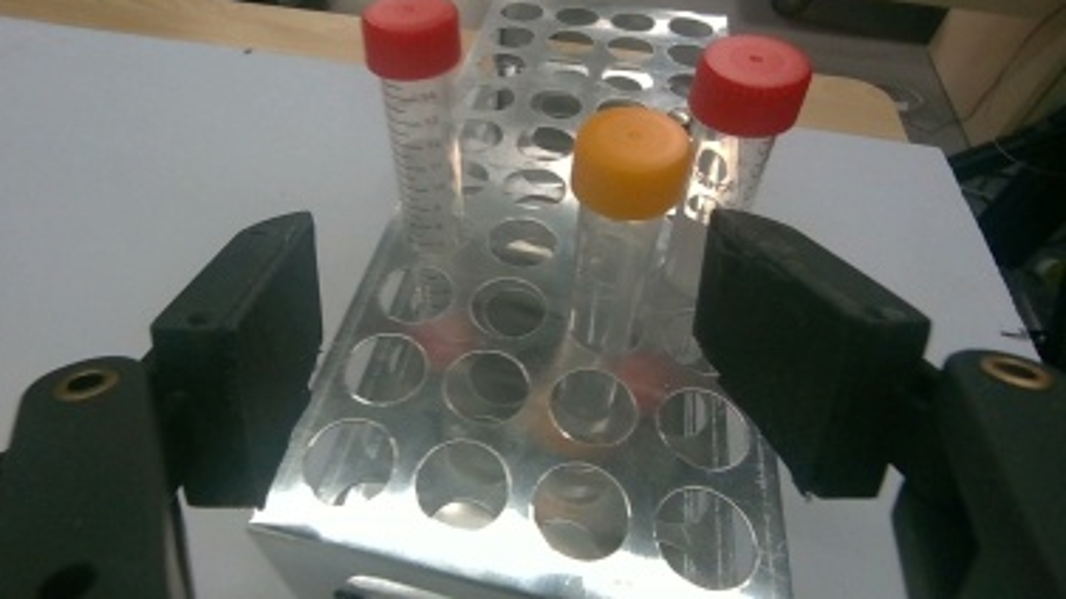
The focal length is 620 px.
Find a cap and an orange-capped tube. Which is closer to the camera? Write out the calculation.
Cap: at (411, 21), depth ≈ 12.6 cm
Orange-capped tube: at (631, 168), depth ≈ 10.4 cm
Compare the depths: 10.4 < 12.6
Answer: orange-capped tube
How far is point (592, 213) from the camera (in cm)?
11.5
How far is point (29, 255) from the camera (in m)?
0.264
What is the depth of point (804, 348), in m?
0.076
